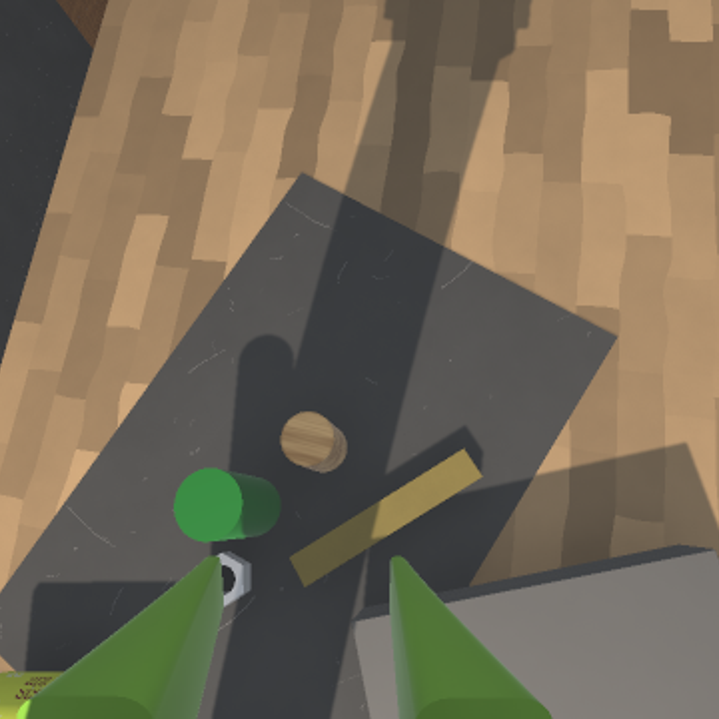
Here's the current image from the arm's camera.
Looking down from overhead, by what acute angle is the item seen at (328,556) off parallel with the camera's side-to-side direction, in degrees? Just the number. 31
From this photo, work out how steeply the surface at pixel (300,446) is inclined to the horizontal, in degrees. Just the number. 0
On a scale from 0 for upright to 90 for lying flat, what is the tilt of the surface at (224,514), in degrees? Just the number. 89
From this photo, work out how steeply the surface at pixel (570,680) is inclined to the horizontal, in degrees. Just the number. 0
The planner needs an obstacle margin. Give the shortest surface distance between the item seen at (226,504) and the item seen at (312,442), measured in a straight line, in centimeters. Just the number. 3
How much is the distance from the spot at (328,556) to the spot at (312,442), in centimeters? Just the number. 9
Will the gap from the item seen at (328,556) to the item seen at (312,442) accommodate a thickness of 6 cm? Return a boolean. false
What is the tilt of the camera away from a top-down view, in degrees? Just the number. 17
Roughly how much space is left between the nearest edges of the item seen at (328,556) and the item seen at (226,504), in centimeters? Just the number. 3
